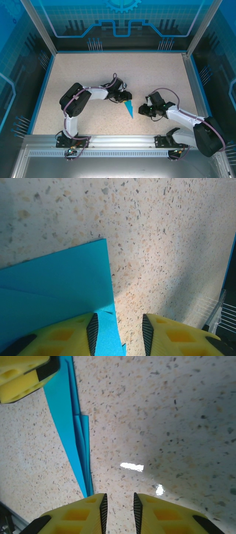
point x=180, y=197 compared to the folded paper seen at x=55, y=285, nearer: The folded paper seen at x=55, y=285
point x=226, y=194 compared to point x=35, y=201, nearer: Point x=35, y=201
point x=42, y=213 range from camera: 6 cm
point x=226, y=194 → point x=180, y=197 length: 17 cm
